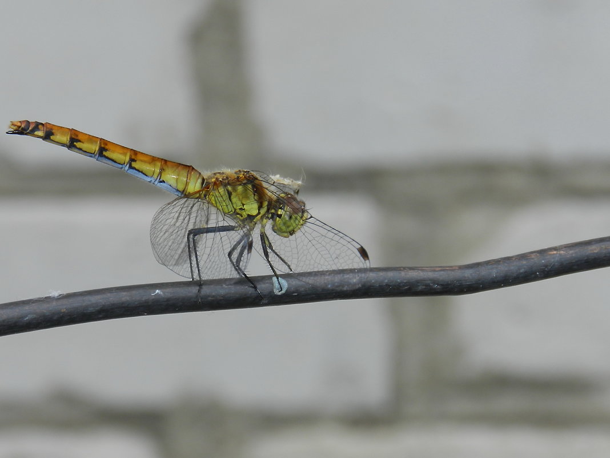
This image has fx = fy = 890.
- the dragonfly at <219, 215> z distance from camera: 10 centimeters
